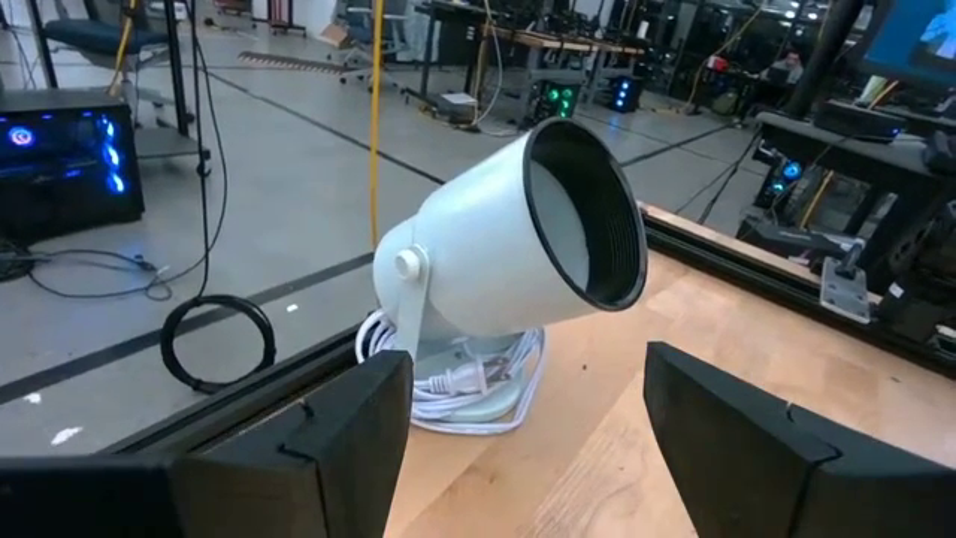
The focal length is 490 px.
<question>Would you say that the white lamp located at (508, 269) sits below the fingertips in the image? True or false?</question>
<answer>False</answer>
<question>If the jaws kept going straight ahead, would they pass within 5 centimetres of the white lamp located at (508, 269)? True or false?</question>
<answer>True</answer>
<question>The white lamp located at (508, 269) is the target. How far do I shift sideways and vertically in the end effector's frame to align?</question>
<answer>Right 0.3 centimetres; down 2.5 centimetres</answer>
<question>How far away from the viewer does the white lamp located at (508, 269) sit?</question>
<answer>24.1 centimetres</answer>
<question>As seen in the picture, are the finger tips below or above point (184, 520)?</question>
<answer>Above</answer>
